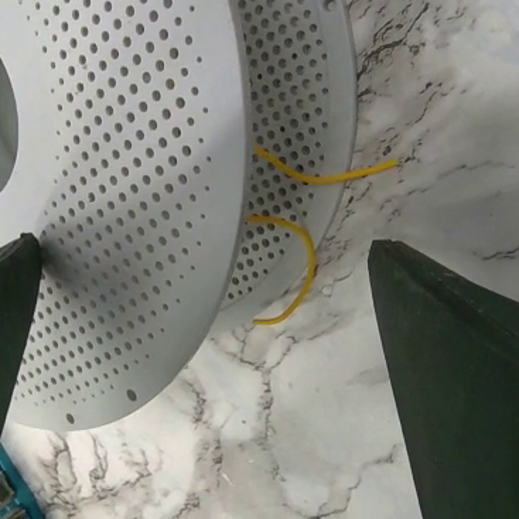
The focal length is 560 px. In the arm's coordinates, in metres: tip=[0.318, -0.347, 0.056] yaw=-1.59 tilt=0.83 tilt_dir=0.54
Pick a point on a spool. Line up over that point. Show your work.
Spool: at (62, 111)
Where the gripper would land: (212, 256)
Gap right in the image ≈ -0.029 m
Gap up in the image ≈ 0.039 m
Image right, in the arm's axes = (cos(yaw), sin(yaw)) = (cos(-1.59), sin(-1.59)) = (-0.019, -1.000)
Image up, in the arm's axes = (-sin(yaw), cos(yaw)) = (1.000, -0.019)
Move = gap right · image right + gap up · image up = -0.029 · (-0.019, -1.000) + 0.039 · (1.000, -0.019) = (0.040, 0.028) m
Target = tip + move = (0.318, -0.347) + (0.040, 0.028) = (0.358, -0.319) m
Distance to move = √(0.040² + 0.028²) = 0.049 m
Already lined up (within 0.02 m)? 0.049 ≥ 0.02, so no
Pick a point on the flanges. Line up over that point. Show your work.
Flanges: at (292, 260)
Where the gripper would land: (212, 256)
Gap right in the image ≈ 0.003 m
Gap up in the image ≈ -0.014 m
Image right, in the arm's axes = (cos(yaw), sin(yaw)) = (cos(-1.59), sin(-1.59)) = (-0.019, -1.000)
Image up, in the arm's axes = (-sin(yaw), cos(yaw)) = (1.000, -0.019)
Move = gap right · image right + gap up · image up = 0.003 · (-0.019, -1.000) + (-0.014) · (1.000, -0.019) = (-0.014, -0.003) m
Target = tip + move = (0.318, -0.347) + (-0.014, -0.003) = (0.304, -0.350) m
Distance to move = √((-0.014)² + (-0.003)²) = 0.014 m
Already lined up (within 0.02 m)? 0.014 < 0.02, so yes
